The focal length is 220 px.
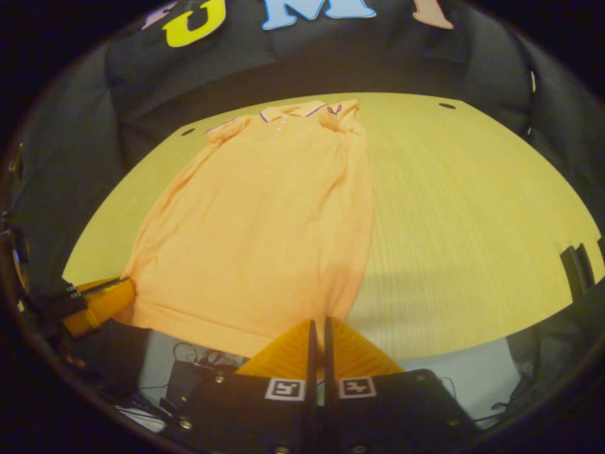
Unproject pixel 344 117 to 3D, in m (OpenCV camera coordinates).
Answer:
(0.080, -0.254, 0.374)

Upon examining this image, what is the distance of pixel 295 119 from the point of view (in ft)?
1.377

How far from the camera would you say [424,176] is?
232mm

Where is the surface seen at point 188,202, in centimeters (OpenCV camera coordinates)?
(-16.4, -4.0, 27.4)

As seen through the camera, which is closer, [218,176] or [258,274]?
[258,274]

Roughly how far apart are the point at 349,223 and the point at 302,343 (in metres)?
0.136

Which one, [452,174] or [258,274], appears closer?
[258,274]

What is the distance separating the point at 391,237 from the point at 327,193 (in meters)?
0.092

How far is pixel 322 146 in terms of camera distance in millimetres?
312

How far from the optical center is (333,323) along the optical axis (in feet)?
0.408

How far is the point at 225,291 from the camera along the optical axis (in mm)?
173

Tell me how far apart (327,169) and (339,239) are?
0.124 metres

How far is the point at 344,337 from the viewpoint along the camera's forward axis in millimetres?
107

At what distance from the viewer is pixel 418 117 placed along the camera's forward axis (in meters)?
0.364

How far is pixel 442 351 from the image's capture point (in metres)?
0.104

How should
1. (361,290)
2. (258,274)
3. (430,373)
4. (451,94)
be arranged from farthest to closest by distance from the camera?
(451,94), (258,274), (361,290), (430,373)

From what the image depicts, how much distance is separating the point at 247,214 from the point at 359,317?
0.555 ft

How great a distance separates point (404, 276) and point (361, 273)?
0.037 metres

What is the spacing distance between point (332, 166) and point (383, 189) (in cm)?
8.0

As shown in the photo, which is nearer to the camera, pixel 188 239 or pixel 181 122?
pixel 188 239

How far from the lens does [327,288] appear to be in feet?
0.528

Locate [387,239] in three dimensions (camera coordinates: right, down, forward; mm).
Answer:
(78, 12, 183)

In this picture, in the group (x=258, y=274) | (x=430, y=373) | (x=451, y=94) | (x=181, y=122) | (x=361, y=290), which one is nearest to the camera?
(x=430, y=373)
